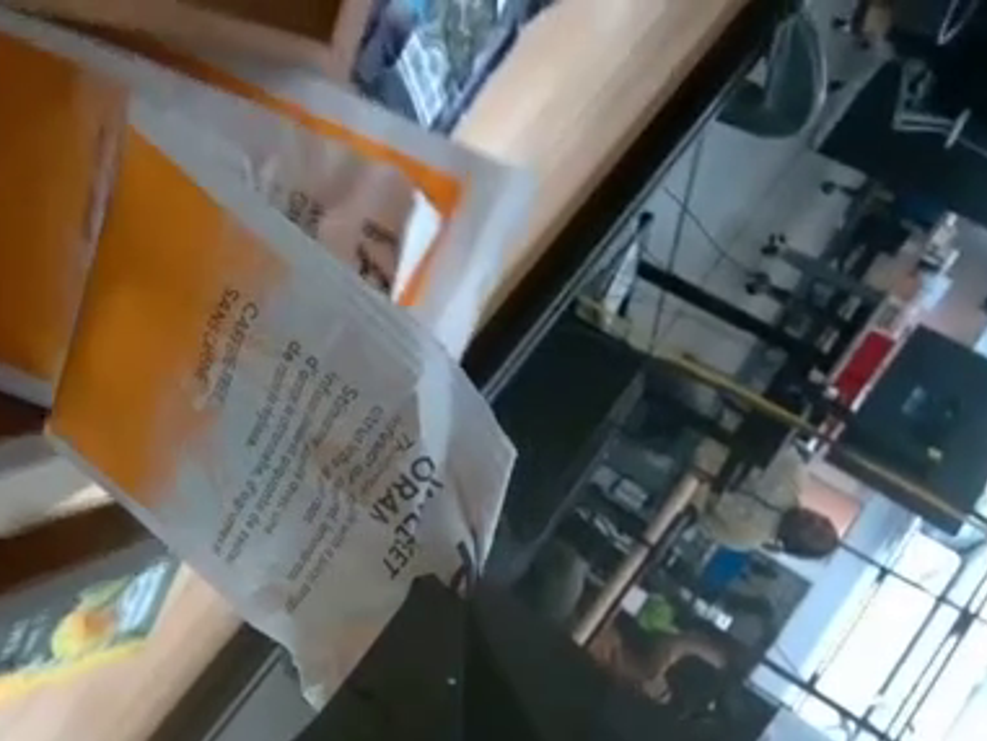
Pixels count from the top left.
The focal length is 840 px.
<question>depth from camera for the orange-and-white packet at <270, 413>
[centimeters] Format: JSON</question>
<answer>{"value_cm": 10.4}</answer>
<question>Grasp planning: width of the orange-and-white packet at <270, 413> in centimeters? Format: JSON</question>
<answer>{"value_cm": 5.8}</answer>
